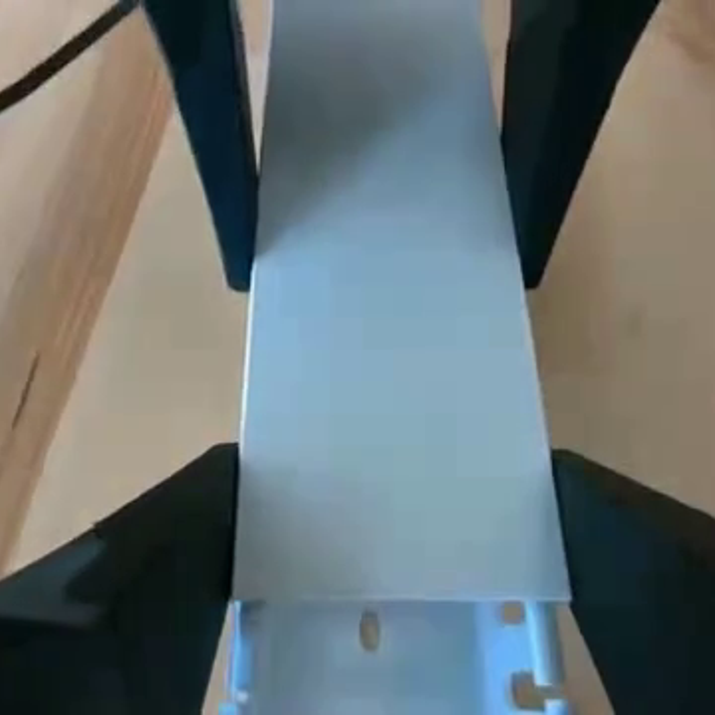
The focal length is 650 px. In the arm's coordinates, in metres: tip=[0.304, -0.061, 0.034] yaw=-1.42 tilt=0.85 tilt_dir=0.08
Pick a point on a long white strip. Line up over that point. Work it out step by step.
Long white strip: pixel (398, 503)
Where the gripper would land: (394, 474)
Gap right in the picture ≈ -0.001 m
Gap up in the picture ≈ -0.007 m
Picture right, in the arm's axes = (cos(yaw), sin(yaw)) = (cos(-1.42), sin(-1.42)) = (0.150, -0.989)
Picture up, in the arm's axes = (-sin(yaw), cos(yaw)) = (0.989, 0.150)
Move = gap right × picture right + gap up × picture up = -0.001 × (0.150, -0.989) + (-0.007) × (0.989, 0.150) = (-0.007, 0.000) m
Goal = tip + move = (0.304, -0.061) + (-0.007, 0.000) = (0.297, -0.061) m
Distance to move = √((-0.007)² + 0.000²) = 0.007 m
Already lined up (within 0.02 m)? 0.007 < 0.02, so yes
